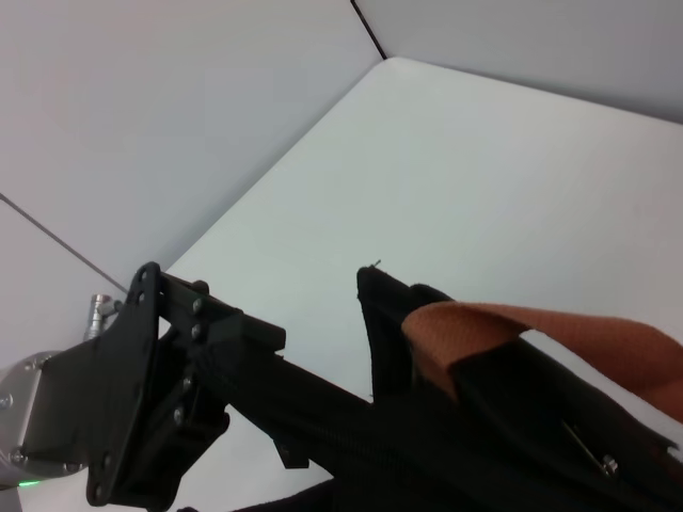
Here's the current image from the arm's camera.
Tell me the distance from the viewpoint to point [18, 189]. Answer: 61.6 centimeters
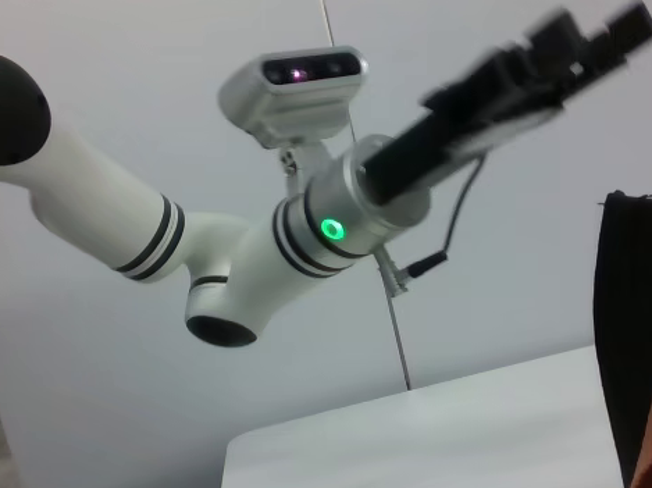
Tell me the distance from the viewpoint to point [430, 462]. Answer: 62.4 centimeters
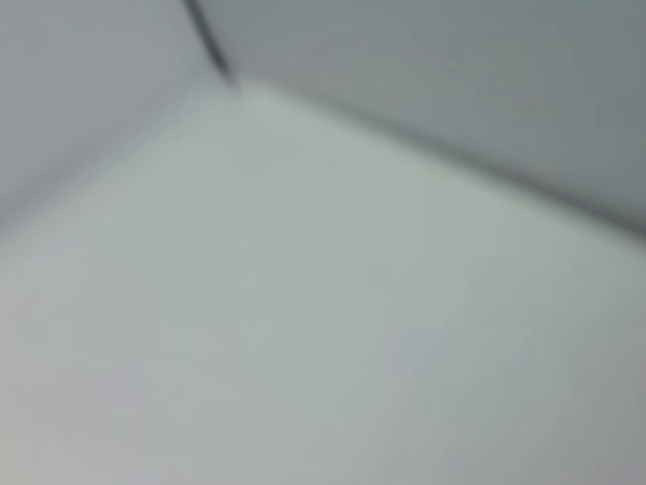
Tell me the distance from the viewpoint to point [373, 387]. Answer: 60.1 centimeters
